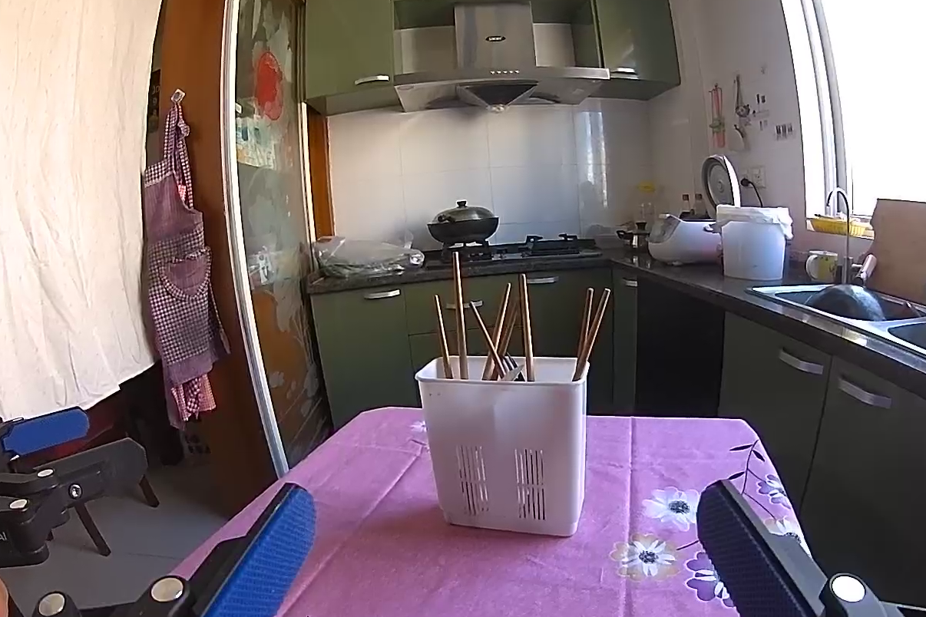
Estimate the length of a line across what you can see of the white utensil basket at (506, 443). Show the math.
Actual size ≈ 13.8 cm
Opposite edges: (428, 443), (585, 447)
Size in the image = √((585 - 428)² + (447 - 443)²) = 157 px
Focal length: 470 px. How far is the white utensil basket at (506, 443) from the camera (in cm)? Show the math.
Depth = focal length · actual size / size in the image = 470 · 13.8 / 157 = 41.3 cm
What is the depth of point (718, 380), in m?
1.151
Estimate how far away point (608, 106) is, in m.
2.239
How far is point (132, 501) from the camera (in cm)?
161.7
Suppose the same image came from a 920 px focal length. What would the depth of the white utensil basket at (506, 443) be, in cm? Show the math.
Depth = focal length · actual size / size in the image = 920 · 13.8 / 157 = 80.9 cm
